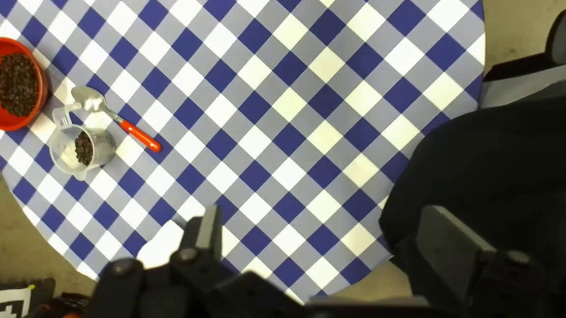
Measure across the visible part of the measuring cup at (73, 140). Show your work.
True size ≈ 11.1 cm
Edges: (54, 122), (99, 165)
Size in the image = √((99 − 54)² + (165 − 122)²) = 62 px
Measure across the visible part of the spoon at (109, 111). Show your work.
True size ≈ 15.5 cm
Edges: (72, 88), (148, 135)
Size in the image = √((148 − 72)² + (135 − 88)²) = 89 px
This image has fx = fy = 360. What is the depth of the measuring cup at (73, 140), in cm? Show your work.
Depth = focal length × true size / size in the image = 360 × 11.1 / 62 = 64.5 cm
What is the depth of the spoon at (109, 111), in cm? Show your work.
Depth = focal length × true size / size in the image = 360 × 15.5 / 89 = 62.7 cm
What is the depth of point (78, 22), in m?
0.651
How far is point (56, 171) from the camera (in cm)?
70.4
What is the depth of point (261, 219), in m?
0.639
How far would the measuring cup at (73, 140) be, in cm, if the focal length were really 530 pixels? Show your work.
Depth = focal length × true size / size in the image = 530 × 11.1 / 62 = 94.9 cm
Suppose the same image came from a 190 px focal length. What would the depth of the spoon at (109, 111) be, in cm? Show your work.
Depth = focal length × true size / size in the image = 190 × 15.5 / 89 = 33.1 cm
